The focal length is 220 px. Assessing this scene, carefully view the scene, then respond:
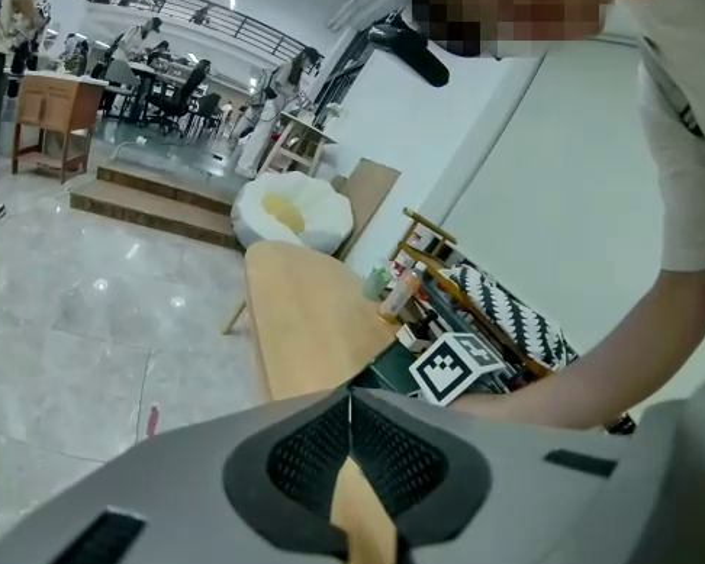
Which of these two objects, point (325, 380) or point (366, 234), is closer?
point (325, 380)

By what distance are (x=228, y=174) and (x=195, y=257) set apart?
1.380 metres

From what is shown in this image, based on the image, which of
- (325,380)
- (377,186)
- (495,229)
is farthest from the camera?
(377,186)

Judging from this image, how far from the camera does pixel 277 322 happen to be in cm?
46.6

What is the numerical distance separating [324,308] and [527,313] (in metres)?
0.547

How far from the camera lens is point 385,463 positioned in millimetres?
76

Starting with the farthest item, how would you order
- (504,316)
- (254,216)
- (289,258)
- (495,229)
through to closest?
(254,216)
(495,229)
(289,258)
(504,316)

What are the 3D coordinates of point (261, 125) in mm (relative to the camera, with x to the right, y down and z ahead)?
(-964, -1673, 1947)

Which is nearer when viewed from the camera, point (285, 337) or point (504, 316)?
point (285, 337)

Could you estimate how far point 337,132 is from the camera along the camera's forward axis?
98.49 inches

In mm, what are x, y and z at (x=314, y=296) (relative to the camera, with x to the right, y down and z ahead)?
(-112, 42, 629)

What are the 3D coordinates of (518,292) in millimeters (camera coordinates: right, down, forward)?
(793, 48, 902)

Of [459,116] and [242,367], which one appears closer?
[242,367]

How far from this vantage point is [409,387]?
395mm

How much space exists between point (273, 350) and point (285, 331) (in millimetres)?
63

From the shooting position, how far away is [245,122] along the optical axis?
190.8 cm

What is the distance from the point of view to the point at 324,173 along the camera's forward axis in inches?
82.94

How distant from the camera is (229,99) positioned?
4.038 m

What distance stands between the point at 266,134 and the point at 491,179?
7.206 feet

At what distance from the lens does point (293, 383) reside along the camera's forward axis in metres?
0.362

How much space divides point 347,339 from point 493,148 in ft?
4.657

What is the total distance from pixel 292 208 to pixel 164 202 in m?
0.967

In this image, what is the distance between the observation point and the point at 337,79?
415.4 centimetres
